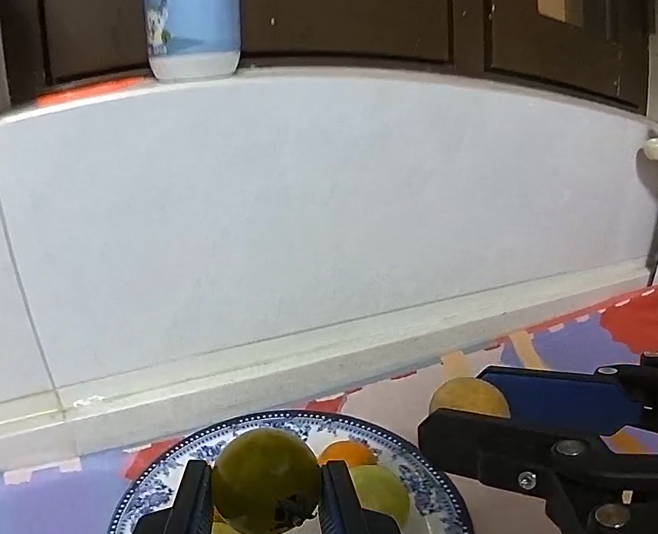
Prompt: Pixel (464,80) or pixel (645,326), farther from camera?
Response: Pixel (645,326).

Prompt: What is the depth value of pixel (521,128)?
Response: 37.7 cm.

Prompt: Is pixel (195,131) farther from the camera than pixel (294,367), or is it the other way around?
Response: Pixel (294,367).

Prompt: Looking at this photo, what's the depth of pixel (366,321)?
Response: 37.6 cm.

Prompt: What depth would a depth sensor at the camera report for pixel (406,140)?
Response: 33.1 cm.

